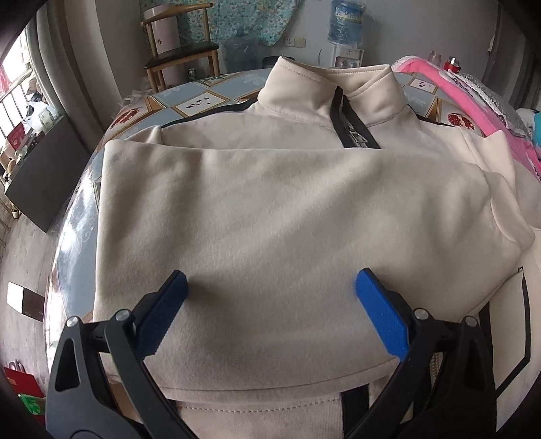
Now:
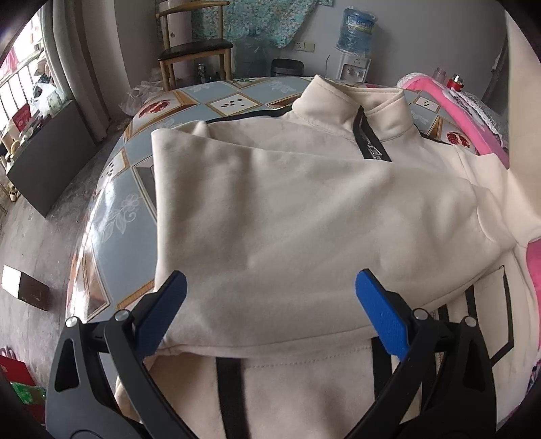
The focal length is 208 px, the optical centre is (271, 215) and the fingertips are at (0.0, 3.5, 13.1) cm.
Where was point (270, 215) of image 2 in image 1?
[214, 230]
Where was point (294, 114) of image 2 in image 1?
[260, 105]
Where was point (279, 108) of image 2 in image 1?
[245, 101]
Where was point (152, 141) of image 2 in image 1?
[105, 153]
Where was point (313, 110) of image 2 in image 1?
[280, 97]
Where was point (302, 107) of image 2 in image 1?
[266, 95]
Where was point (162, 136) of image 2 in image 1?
[111, 147]
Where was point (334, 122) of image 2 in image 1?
[306, 108]
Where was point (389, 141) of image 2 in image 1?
[378, 125]
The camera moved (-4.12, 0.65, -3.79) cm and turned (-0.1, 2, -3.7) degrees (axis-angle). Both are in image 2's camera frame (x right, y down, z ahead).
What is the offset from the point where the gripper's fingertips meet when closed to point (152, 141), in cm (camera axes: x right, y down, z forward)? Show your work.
In image 1: (105, 153)
Lens distortion: too large to triangulate
Depth ≈ 18.3 cm
Right of the camera ≈ -12.6 cm
Down from the camera ≈ -7.8 cm
Offset = (right, down, depth) − fingertips = (-12.6, -7.8, 18.3) − (0.0, 3.5, 13.1) = (-12.6, -11.3, 5.2) cm
Between the fingers? no
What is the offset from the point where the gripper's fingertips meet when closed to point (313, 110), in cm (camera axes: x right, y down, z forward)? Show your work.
In image 1: (280, 97)
Lens distortion: too large to triangulate
Depth ≈ 23.0 cm
Right of the camera ≈ 5.2 cm
Down from the camera ≈ -13.0 cm
Offset = (right, down, depth) − fingertips = (5.2, -13.0, 23.0) − (0.0, 3.5, 13.1) = (5.2, -16.5, 9.9) cm
Between the fingers? no
